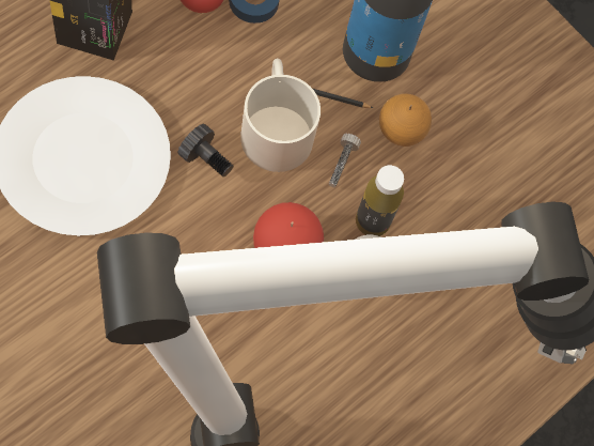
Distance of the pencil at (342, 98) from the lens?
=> It's roughly 157 centimetres from the lens.
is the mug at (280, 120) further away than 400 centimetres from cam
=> no
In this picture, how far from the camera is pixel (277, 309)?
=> 147 centimetres or so.
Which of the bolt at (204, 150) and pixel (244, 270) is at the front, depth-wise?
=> That's pixel (244, 270).
